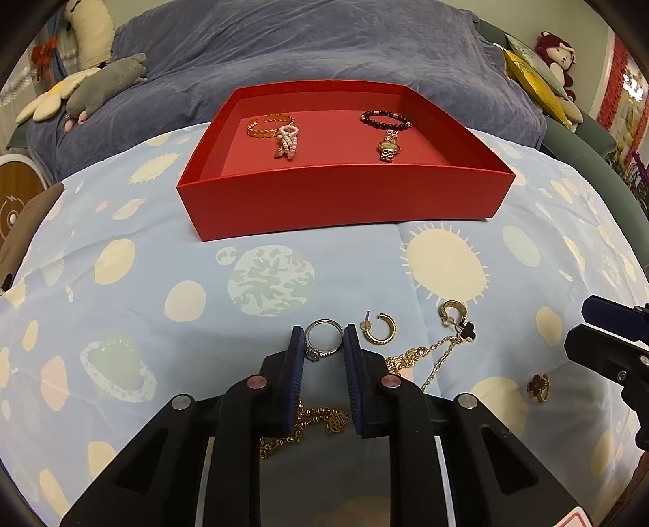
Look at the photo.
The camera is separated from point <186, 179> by 13.3 centimetres.
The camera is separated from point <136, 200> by 18.9 centimetres.
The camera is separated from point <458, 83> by 60.8 centimetres.
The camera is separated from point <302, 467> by 8.9 centimetres.
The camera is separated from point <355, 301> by 14.1 centimetres.
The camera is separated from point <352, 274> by 15.1 centimetres.
